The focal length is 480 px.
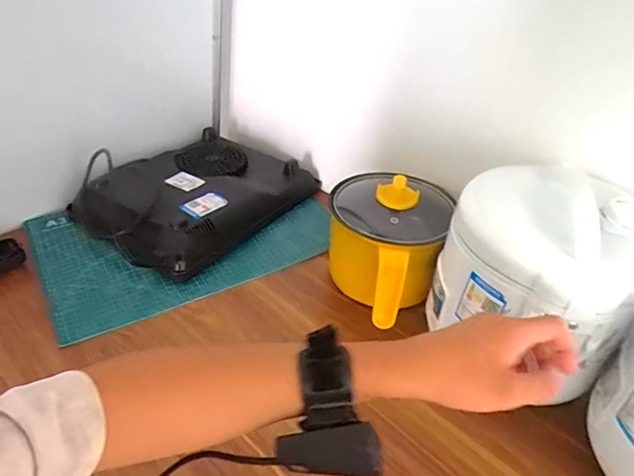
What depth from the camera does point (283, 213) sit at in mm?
842

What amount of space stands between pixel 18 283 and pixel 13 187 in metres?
0.592

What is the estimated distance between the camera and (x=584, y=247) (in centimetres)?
42.3

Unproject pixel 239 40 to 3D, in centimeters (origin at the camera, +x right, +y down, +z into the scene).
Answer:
(-14.5, -36.8, 88.6)

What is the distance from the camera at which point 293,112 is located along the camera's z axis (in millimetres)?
1151

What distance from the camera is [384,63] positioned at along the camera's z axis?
1238 mm

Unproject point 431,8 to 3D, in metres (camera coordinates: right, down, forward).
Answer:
(0.285, -0.574, 1.188)

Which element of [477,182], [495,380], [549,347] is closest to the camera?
[495,380]

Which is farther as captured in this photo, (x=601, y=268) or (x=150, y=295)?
(x=150, y=295)

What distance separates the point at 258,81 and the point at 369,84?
371 mm

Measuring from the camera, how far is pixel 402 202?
61.7cm

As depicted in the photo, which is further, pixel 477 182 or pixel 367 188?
pixel 367 188

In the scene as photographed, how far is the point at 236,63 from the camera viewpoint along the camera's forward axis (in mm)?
910

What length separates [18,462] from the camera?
0.262 metres

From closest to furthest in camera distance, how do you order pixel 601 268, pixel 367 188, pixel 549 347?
1. pixel 549 347
2. pixel 601 268
3. pixel 367 188

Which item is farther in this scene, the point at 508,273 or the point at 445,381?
the point at 508,273

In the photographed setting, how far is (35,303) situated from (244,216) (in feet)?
1.103

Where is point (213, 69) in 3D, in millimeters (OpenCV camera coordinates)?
(-184, -299, 846)

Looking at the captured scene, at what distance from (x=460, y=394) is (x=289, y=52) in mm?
884

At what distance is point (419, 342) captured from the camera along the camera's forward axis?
0.349 meters

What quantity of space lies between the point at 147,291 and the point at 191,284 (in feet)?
0.206

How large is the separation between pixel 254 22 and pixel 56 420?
31.48 inches

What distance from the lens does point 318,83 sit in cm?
115.2
